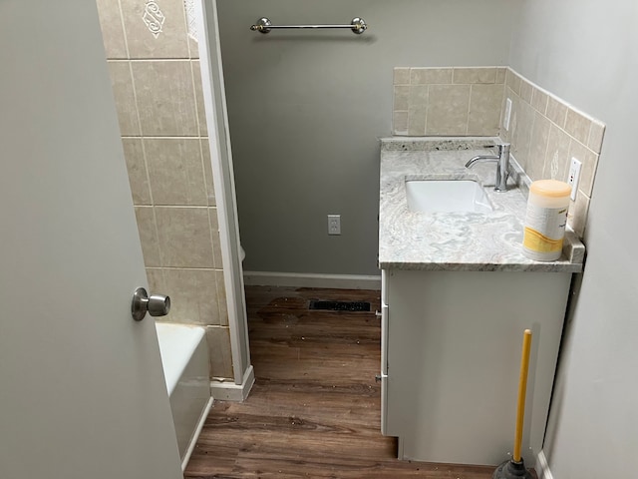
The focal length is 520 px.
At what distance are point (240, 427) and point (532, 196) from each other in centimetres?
138

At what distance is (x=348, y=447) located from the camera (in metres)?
1.93

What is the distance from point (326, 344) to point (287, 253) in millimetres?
647

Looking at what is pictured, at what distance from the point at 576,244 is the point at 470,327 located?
38 centimetres

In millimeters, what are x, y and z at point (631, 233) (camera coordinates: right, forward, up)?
(689, 1157, 14)

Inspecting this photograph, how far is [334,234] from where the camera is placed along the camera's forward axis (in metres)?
2.87

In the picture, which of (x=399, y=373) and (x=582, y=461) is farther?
(x=399, y=373)

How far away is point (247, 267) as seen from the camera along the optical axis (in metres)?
3.05

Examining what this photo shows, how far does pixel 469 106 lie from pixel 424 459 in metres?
1.57

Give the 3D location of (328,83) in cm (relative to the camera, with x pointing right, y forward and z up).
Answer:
(5, 252, 75)

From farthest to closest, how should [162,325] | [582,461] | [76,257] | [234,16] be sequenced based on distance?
[234,16], [162,325], [582,461], [76,257]

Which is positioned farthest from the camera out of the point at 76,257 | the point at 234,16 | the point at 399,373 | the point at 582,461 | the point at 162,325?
the point at 234,16

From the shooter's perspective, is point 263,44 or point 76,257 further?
point 263,44

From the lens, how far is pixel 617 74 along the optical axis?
1243mm

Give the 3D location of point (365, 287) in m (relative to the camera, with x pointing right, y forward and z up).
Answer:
(0.26, 2.97, -0.27)

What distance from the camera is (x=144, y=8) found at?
64.4 inches

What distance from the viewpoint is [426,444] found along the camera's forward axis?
1802 mm

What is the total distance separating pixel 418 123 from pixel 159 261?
1.37 metres

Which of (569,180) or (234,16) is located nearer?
(569,180)

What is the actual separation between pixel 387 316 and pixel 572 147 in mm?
727

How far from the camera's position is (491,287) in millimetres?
1522

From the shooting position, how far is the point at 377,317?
272cm

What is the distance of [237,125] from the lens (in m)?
2.69
